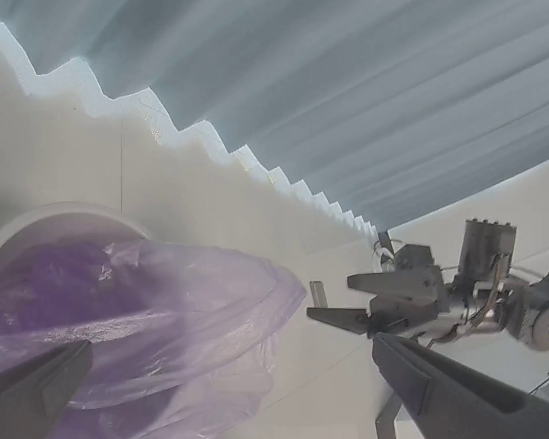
Pixel x=468, y=148 closer than pixel x=492, y=186? Return a boolean.
Answer: true
How far is pixel x=482, y=123 from me, looking through this camera?
Answer: ~107.4 centimeters
What depth would a depth sensor at the camera report for pixel x=220, y=40?
Answer: ~56.7 centimeters
Tell me the distance between the camera and pixel x=461, y=37.
Answer: ~65.3 centimeters
